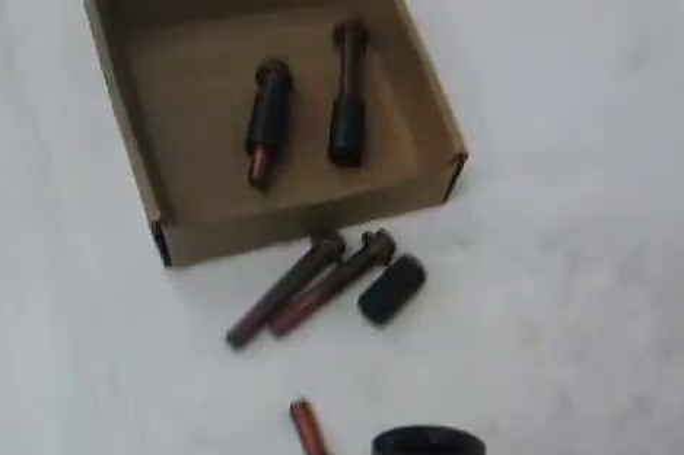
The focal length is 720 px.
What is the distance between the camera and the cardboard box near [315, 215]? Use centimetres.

35.0 cm

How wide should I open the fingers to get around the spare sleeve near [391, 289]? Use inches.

0.7 in

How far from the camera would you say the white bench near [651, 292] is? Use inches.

15.4 in

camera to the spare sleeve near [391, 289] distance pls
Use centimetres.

34.9 cm

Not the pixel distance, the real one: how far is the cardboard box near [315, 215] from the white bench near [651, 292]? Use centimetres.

18.4 cm

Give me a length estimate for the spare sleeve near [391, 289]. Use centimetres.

3.9 cm

